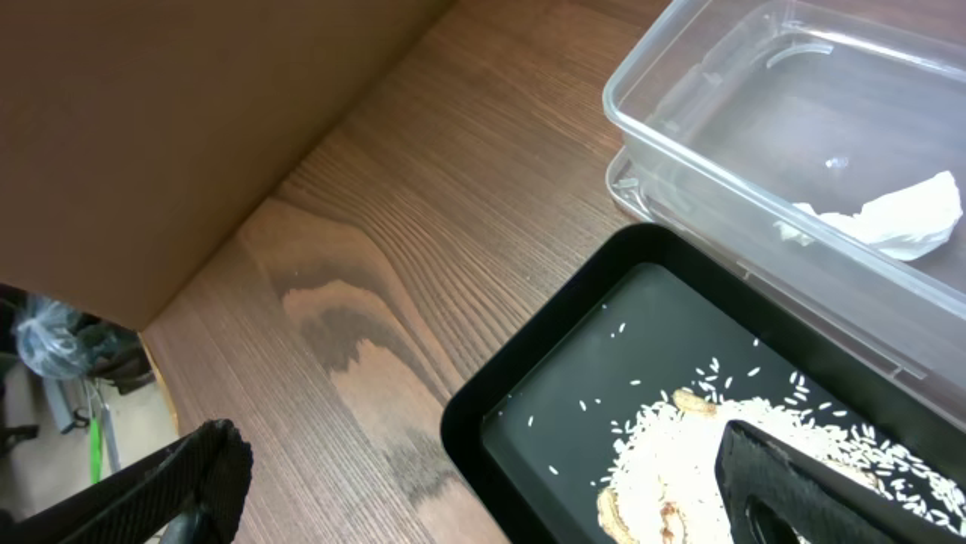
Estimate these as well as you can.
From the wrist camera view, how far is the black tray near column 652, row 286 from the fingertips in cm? ~25.1 cm
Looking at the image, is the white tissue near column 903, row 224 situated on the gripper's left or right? right
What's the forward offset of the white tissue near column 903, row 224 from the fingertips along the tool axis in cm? ~16.4 cm
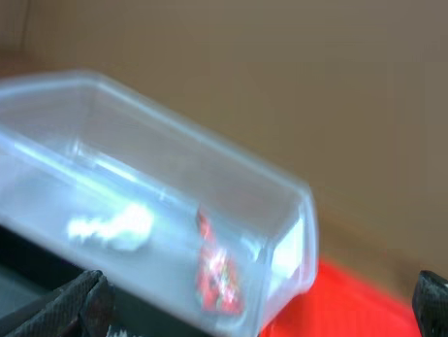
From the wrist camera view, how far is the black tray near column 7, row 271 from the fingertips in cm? ~25.9 cm
